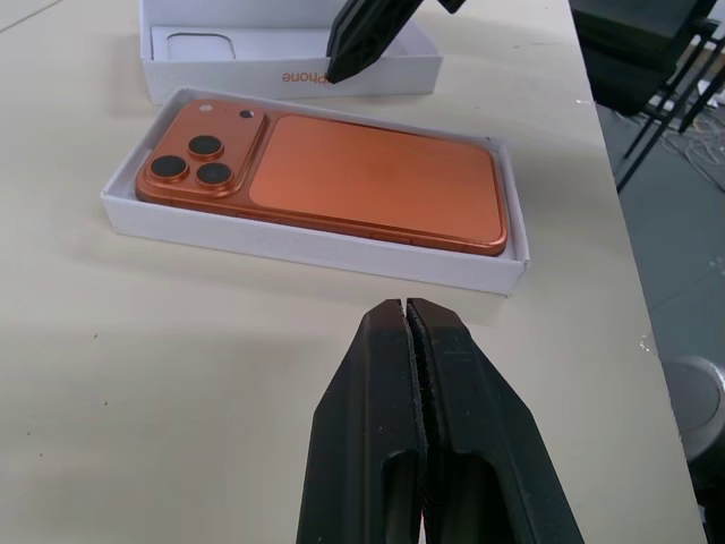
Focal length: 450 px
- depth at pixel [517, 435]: 6.1 cm
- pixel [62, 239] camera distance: 18.7 cm
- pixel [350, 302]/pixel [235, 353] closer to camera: pixel [235, 353]
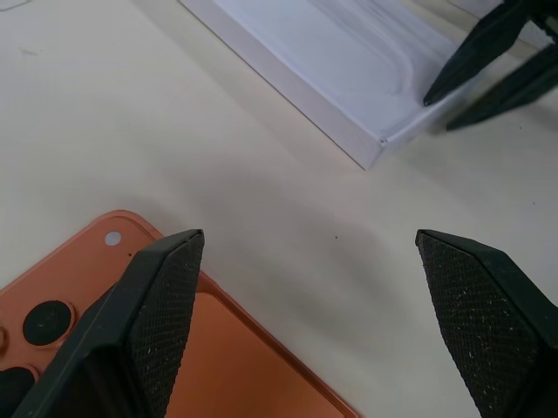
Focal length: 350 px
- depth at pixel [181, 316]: 8.1 cm
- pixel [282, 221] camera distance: 15.8 cm
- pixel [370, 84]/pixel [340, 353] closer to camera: pixel [340, 353]
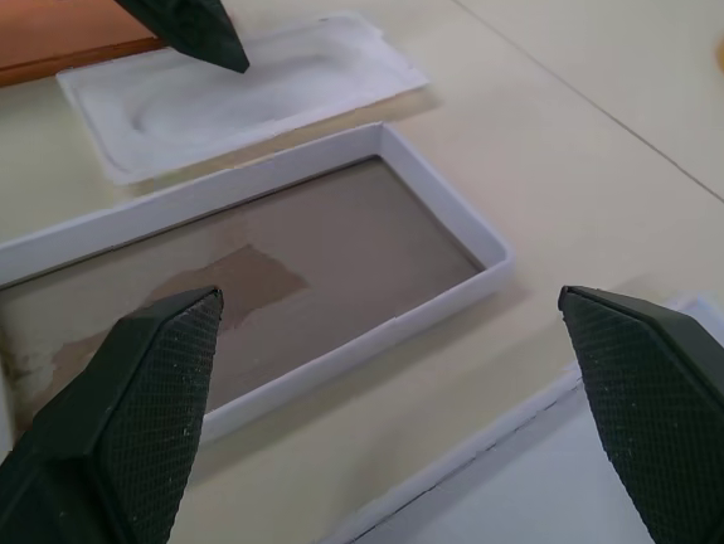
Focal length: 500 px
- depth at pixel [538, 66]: 31.7 cm
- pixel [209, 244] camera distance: 20.6 cm
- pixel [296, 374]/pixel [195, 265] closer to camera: pixel [296, 374]
